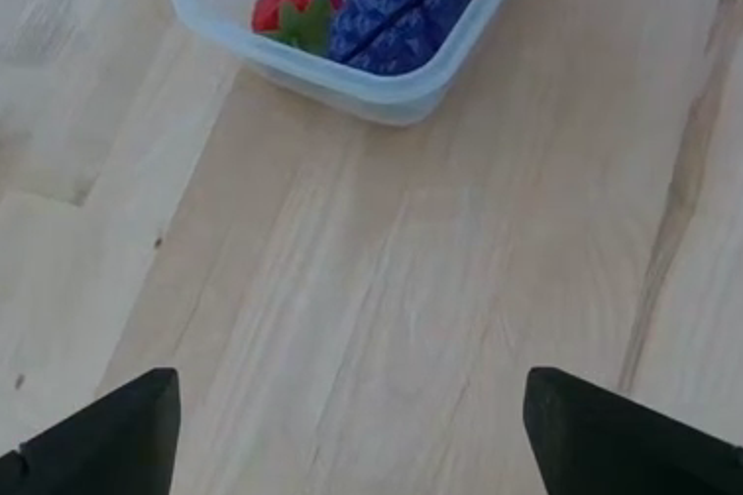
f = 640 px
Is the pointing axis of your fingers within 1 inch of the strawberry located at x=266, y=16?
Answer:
No
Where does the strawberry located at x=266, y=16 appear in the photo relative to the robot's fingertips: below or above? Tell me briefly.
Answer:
In the photo, the strawberry located at x=266, y=16 is above the robot's fingertips.
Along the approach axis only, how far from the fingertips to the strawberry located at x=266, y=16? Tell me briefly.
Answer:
The strawberry located at x=266, y=16: 7.4 inches.
